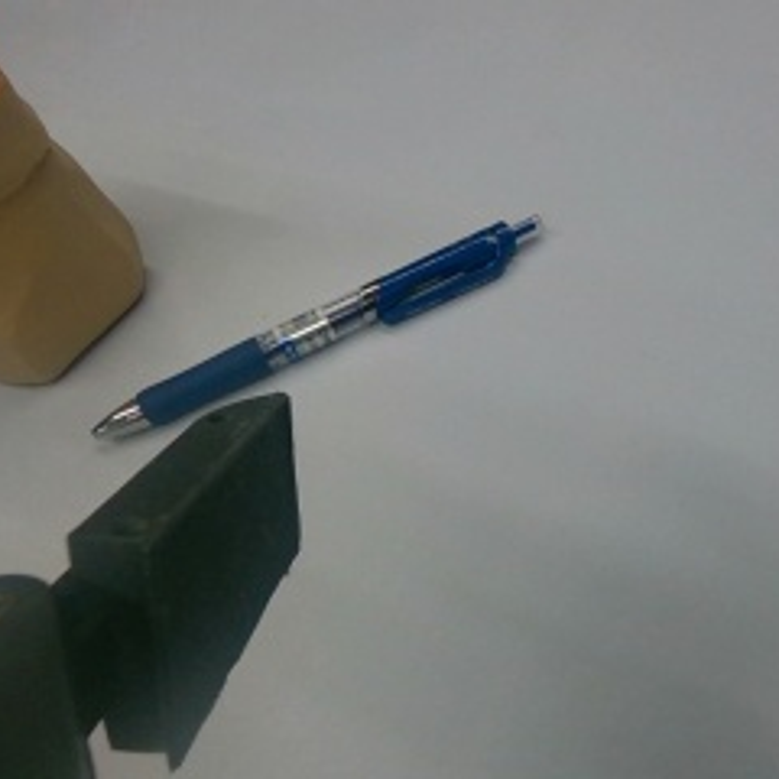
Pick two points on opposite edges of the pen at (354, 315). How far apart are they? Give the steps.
True size: about 14.9 cm
Opposite edges: (97, 435), (542, 229)
Size in the image = sqrt((542 - 97)^2 + (435 - 229)^2) = 490 px
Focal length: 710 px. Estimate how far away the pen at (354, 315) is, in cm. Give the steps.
Distance from the camera = focal length * true size / size in the image = 710 * 14.9 / 490 = 21.6 cm
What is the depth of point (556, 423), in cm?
19.0
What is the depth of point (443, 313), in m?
0.219
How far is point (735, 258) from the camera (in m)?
0.215
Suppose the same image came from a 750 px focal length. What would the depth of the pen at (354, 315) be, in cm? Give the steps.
Distance from the camera = focal length * true size / size in the image = 750 * 14.9 / 490 = 22.8 cm
